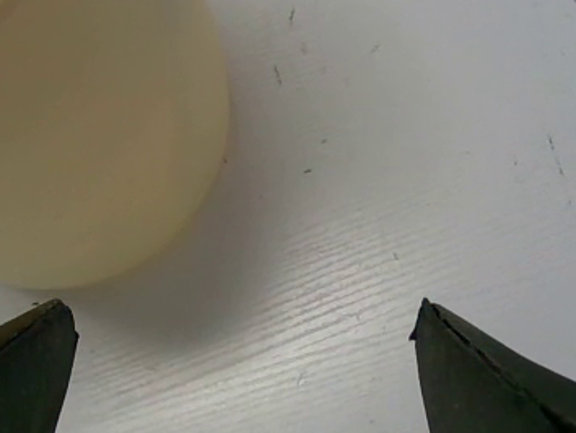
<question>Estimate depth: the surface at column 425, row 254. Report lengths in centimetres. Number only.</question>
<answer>36.2</answer>
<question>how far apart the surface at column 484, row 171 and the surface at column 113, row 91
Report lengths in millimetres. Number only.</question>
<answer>228</answer>
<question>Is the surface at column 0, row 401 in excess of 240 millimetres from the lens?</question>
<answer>no</answer>
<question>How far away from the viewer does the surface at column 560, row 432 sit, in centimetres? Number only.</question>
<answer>7.7</answer>
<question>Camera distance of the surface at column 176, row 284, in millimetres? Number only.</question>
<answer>374</answer>
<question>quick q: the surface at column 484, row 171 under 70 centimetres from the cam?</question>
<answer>yes</answer>
